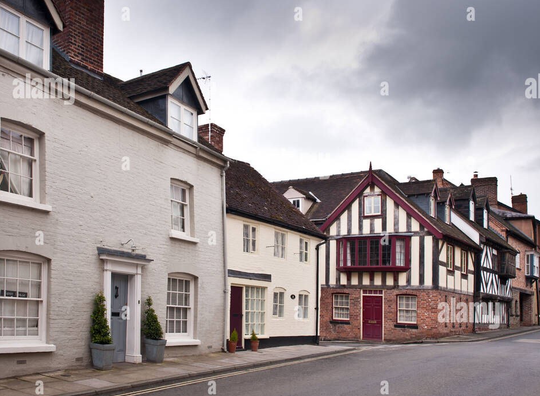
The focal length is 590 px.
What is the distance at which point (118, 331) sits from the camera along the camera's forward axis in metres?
15.1

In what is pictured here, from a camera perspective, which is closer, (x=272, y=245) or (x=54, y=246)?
(x=54, y=246)

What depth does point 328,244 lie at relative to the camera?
3550 centimetres

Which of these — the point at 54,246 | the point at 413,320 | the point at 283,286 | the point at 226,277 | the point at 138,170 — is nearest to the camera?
the point at 54,246

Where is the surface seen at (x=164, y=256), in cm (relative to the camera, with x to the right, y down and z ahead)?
(-292, 163, 1669)

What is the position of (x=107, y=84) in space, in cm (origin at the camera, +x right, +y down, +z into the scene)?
(-484, -341, 1796)

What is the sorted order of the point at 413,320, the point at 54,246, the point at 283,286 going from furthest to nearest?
1. the point at 413,320
2. the point at 283,286
3. the point at 54,246

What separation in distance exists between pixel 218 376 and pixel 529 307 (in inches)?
1910

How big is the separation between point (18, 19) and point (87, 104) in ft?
7.53

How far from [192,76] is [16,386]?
10.6 metres

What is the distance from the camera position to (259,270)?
2162cm

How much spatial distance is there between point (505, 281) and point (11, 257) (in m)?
42.4

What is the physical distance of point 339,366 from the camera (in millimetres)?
16139

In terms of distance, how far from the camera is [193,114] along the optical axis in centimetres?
1885

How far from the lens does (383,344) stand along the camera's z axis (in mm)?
29160

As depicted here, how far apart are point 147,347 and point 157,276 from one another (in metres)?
1.92

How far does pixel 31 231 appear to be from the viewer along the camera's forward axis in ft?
41.2

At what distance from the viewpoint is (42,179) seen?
13042 mm

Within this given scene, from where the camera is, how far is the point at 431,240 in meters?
32.0

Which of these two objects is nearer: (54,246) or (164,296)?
(54,246)

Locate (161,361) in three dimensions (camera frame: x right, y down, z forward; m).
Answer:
(-2.78, 4.20, 15.45)

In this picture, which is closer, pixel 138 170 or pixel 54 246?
pixel 54 246

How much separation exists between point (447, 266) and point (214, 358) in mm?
20049
